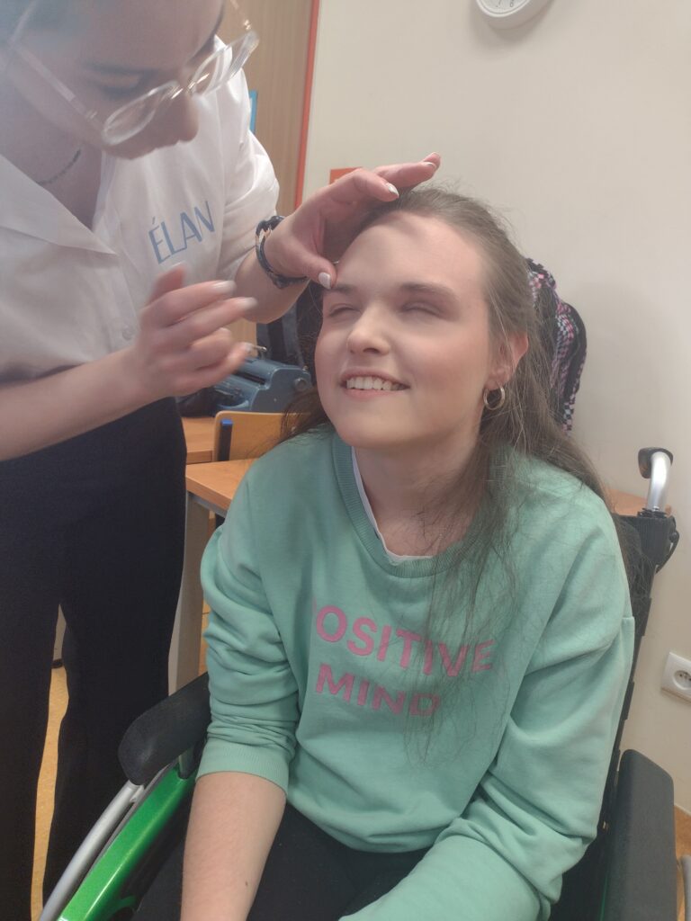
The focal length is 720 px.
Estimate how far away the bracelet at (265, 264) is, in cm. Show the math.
Edges: (263, 220), (288, 287)
True span ≈ 5.9 cm
Apparent span = √((288 − 263)² + (287 − 220)²) = 72 px
Depth = focal length × true span ÷ apparent span = 720 × 5.9 ÷ 72 = 59.0 cm
